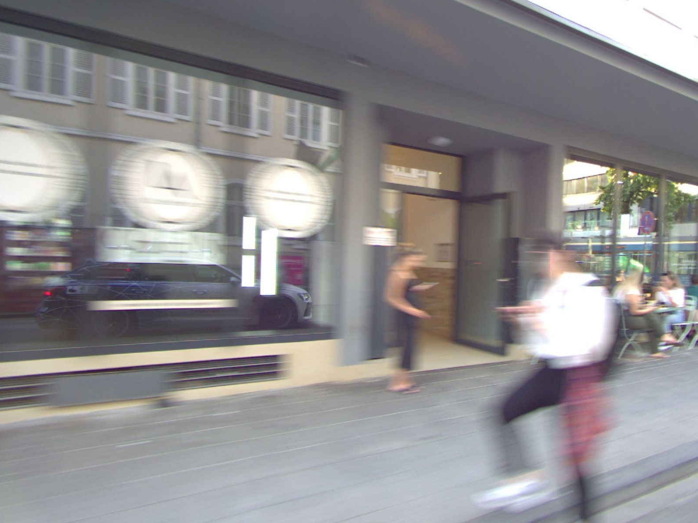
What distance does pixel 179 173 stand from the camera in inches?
163

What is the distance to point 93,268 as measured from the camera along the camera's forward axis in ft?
12.8

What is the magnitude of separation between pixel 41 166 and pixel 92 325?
131 cm

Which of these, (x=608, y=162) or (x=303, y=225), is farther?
(x=608, y=162)

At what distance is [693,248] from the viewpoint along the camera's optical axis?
819 centimetres

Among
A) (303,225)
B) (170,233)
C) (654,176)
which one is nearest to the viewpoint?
(170,233)

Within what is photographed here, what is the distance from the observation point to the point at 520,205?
6711mm

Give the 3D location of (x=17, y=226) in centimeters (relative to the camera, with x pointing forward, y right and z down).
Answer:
(364, -264, -27)

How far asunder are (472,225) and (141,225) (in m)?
6.84

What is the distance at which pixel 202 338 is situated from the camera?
34.0 feet

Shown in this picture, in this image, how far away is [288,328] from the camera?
513 cm

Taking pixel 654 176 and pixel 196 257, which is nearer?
pixel 196 257

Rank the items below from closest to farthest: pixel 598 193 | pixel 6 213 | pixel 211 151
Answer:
pixel 6 213
pixel 211 151
pixel 598 193

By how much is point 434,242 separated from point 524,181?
1.90 m

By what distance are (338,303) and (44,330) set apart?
2607 millimetres

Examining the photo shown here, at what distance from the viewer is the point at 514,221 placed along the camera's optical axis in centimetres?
678

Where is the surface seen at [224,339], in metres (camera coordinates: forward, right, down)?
(10.62, -2.99, 1.81)

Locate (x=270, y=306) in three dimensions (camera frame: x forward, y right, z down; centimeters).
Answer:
(728, -128, 72)

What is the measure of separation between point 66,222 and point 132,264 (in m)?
0.59

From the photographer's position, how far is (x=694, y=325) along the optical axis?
291 inches

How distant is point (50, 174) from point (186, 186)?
102 cm

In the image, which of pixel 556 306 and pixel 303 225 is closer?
pixel 556 306

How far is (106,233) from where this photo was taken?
392 centimetres
